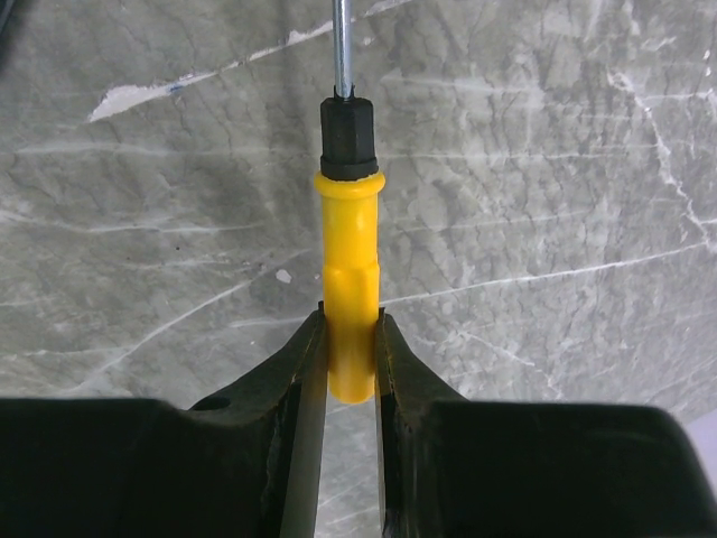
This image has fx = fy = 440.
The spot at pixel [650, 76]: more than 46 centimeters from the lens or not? Nope.
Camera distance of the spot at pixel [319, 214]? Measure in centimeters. 18 centimeters.
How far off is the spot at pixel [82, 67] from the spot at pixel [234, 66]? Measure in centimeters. 4 centimeters.
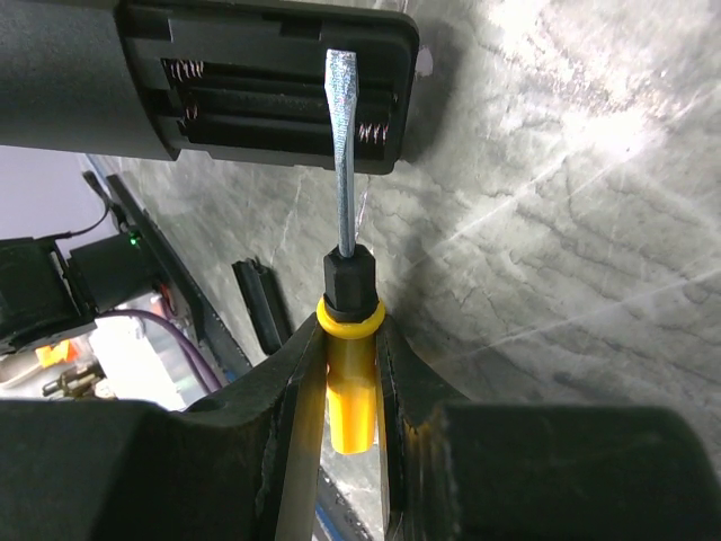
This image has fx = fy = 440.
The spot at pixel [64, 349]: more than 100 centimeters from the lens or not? Yep.
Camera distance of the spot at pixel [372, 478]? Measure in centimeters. 22 centimeters.
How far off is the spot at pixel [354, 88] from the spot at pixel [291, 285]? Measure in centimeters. 13 centimeters.
